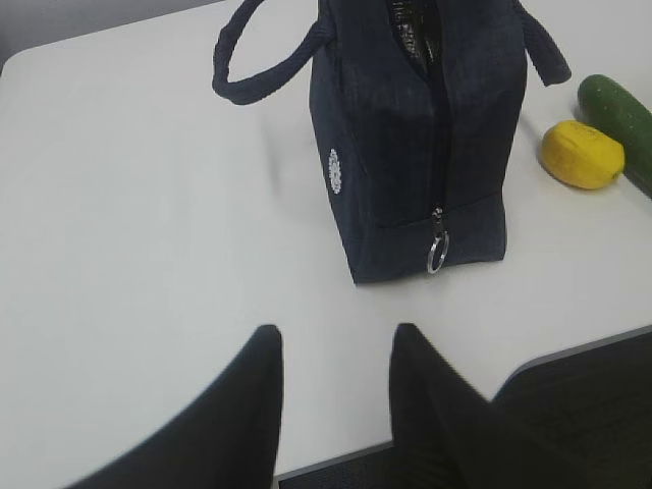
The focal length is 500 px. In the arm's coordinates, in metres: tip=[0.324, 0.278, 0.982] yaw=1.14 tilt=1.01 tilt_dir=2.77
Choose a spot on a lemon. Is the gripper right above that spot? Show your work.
Lemon: at (581, 155)
Going straight down, the gripper lands: below the picture
Offset right in the picture ~ 0.199 m
Offset up in the picture ~ 0.276 m
Picture right, in the arm's axes = (cos(yaw), sin(yaw)) = (cos(1.14), sin(1.14)) = (0.418, 0.909)
Picture up, in the arm's axes = (-sin(yaw), cos(yaw)) = (-0.909, 0.418)
Move = offset right * picture right + offset up * picture up = 0.199 * (0.418, 0.909) + 0.276 * (-0.909, 0.418) = (-0.168, 0.296) m
Target = tip + move = (0.324, 0.278) + (-0.168, 0.296) = (0.156, 0.574) m
Distance to move = sqrt((-0.168)**2 + 0.296**2) = 0.340 m
Lined up (within 0.02 m)? 0.340 >= 0.02, so no
